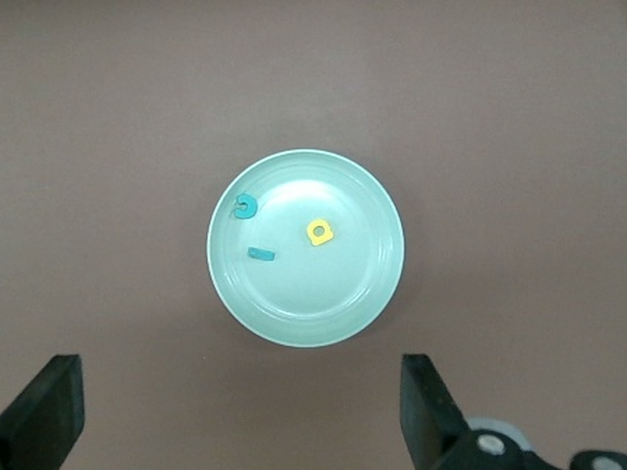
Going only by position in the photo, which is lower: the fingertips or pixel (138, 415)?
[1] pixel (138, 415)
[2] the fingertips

[1] pixel (138, 415)

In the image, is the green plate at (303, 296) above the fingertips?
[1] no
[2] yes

[2] yes

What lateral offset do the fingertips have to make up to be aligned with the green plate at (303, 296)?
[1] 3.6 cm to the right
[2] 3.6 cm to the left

[1] 3.6 cm to the right

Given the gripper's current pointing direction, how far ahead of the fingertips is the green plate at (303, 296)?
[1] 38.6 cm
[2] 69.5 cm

[1] 38.6 cm

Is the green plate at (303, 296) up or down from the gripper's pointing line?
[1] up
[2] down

[2] down

